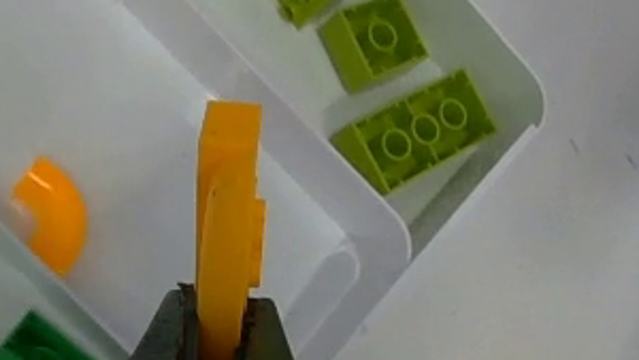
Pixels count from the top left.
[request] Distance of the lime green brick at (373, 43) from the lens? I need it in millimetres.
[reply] Approx. 339 millimetres
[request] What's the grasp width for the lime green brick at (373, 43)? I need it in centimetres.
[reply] Approx. 3.8 centimetres
